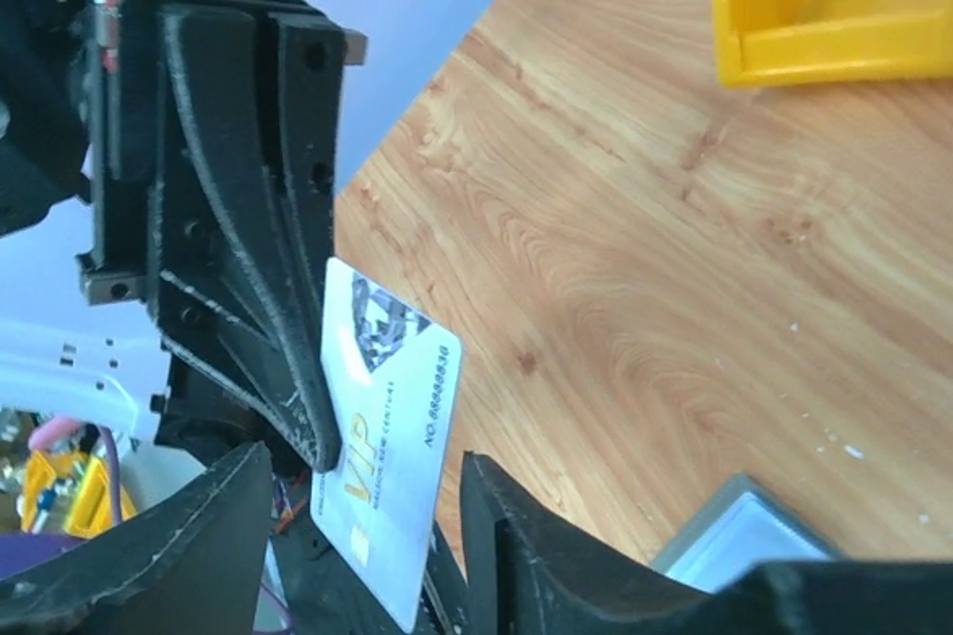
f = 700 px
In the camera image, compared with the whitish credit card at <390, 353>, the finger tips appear lower.
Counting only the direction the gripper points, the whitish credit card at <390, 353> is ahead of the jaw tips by 2.7 centimeters.
